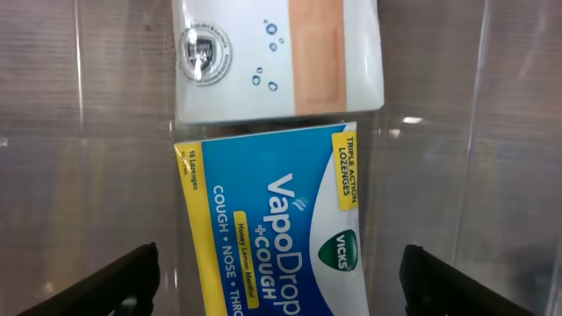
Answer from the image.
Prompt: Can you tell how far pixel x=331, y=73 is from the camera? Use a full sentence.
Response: Seen from the camera, pixel x=331, y=73 lies at a depth of 10.3 centimetres.

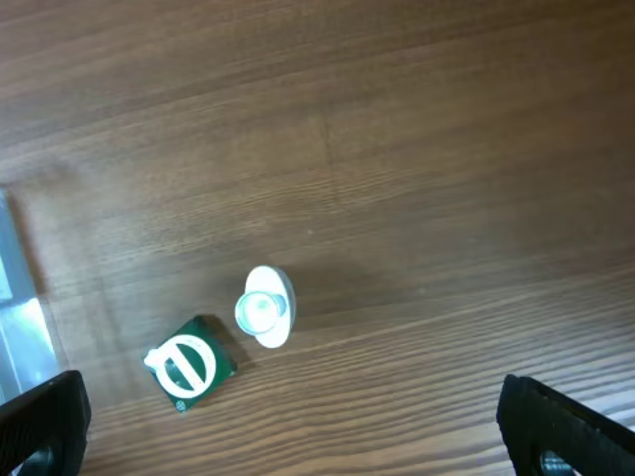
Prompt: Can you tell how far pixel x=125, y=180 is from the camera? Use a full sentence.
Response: Seen from the camera, pixel x=125, y=180 lies at a depth of 42.4 centimetres.

